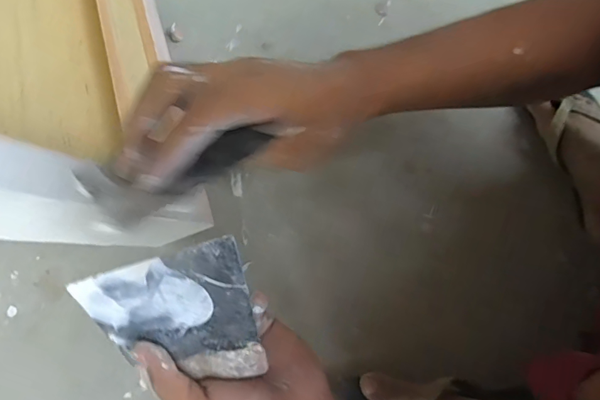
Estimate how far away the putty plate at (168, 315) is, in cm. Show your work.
Opposite edges: (80, 306), (260, 308)
Actual size ≈ 11.3 cm
Apparent size = √((260 − 80)² + (308 − 306)²) = 180 px
Focal length ≈ 420 px
Distance = focal length × actual size ÷ apparent size = 420 × 11.3 ÷ 180 = 26.4 cm
